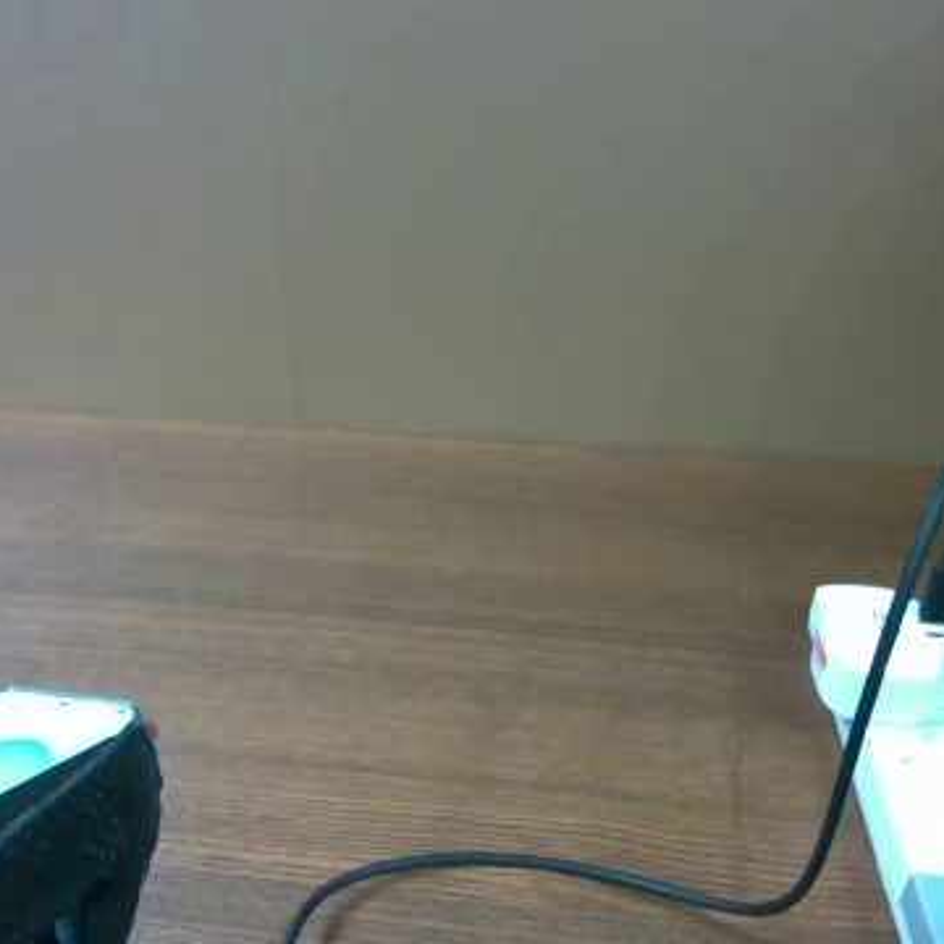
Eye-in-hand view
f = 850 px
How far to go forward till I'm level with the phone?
18.1 cm
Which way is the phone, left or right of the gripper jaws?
Left
